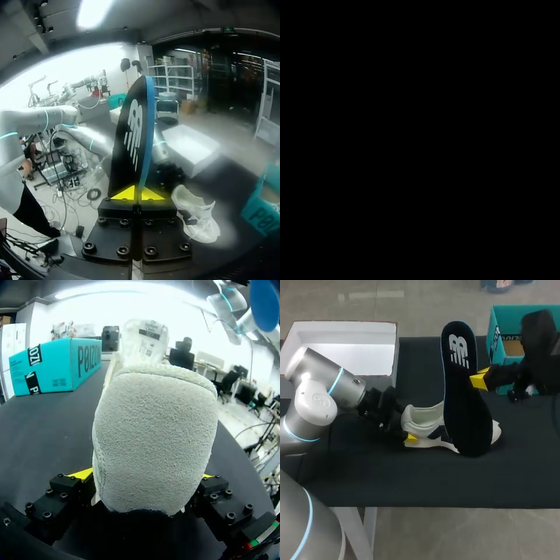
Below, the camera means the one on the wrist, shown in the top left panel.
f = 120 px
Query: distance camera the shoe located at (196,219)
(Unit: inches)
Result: 13.2
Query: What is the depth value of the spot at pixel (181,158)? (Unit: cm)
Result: 62.5
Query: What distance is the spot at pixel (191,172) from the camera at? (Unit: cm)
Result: 57.4
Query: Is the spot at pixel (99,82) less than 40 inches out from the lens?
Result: No.
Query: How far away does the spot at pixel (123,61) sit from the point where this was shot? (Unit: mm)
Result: 3923
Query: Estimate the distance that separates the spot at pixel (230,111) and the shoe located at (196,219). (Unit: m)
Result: 4.313
